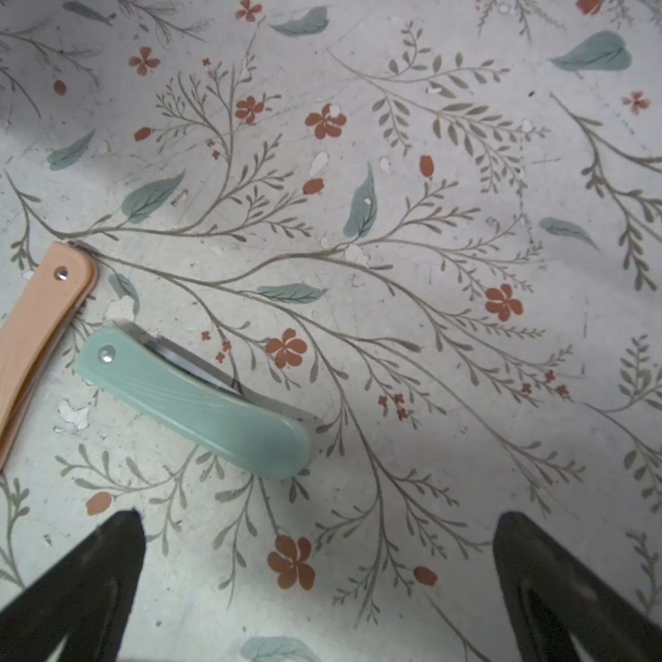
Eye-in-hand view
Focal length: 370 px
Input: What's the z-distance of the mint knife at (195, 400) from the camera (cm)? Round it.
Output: 14 cm.
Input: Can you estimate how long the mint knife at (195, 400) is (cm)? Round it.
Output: 10 cm.
